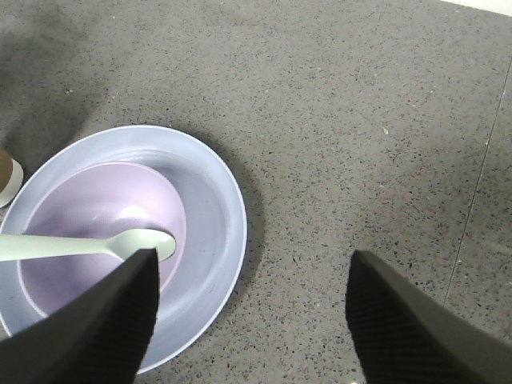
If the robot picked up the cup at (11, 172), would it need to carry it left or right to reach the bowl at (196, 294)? right
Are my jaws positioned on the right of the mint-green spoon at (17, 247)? yes
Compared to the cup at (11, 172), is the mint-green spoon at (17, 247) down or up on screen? down
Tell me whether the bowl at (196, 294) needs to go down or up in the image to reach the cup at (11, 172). up
